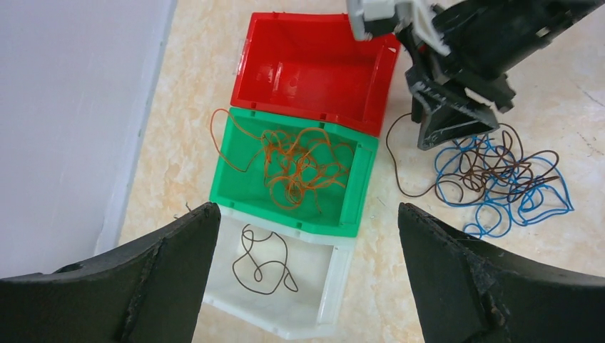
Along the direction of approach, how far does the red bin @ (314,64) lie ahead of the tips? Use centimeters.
30.9
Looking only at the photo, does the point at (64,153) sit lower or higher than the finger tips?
higher
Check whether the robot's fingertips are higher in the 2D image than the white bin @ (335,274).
yes
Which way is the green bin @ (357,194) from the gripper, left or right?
right
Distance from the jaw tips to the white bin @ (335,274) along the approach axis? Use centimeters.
5.9
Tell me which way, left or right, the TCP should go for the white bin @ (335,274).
right
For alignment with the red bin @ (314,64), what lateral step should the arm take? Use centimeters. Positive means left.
-1.0
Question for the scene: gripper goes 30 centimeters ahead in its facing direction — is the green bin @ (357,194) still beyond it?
no
